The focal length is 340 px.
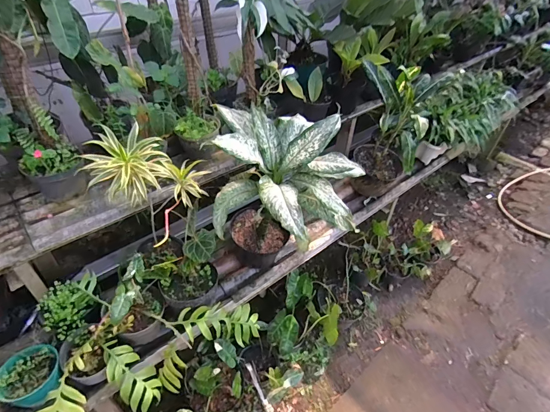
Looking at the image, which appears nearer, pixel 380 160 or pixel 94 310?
pixel 94 310

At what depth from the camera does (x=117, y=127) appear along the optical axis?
112.7 centimetres

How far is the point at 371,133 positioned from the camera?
1981mm

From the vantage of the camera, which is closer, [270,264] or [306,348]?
[270,264]

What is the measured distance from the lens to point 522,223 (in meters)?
2.41

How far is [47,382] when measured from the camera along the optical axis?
2.935 ft

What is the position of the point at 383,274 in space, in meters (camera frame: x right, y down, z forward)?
(0.576, 0.363, 1.785)

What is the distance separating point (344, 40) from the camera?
1577 mm

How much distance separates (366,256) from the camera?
1.79 meters

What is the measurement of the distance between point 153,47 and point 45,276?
3.839 ft

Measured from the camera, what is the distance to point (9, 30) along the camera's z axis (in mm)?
824

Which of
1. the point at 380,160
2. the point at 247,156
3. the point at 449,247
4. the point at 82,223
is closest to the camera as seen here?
the point at 247,156

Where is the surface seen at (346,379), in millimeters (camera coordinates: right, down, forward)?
(312, 757, 1468)

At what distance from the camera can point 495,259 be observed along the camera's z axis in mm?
2066

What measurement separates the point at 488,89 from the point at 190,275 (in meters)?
2.21

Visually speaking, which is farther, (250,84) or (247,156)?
(250,84)

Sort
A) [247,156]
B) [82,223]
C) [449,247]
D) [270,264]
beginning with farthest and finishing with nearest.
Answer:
[449,247] → [270,264] → [82,223] → [247,156]

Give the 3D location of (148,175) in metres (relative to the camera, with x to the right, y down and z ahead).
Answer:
(-0.342, -0.082, 0.906)

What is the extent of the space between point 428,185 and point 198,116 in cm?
214.2

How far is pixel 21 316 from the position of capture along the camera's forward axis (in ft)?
3.76

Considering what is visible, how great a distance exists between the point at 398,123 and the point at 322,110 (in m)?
0.35

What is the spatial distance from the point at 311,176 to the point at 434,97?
4.450 ft

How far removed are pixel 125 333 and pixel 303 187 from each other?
682 millimetres
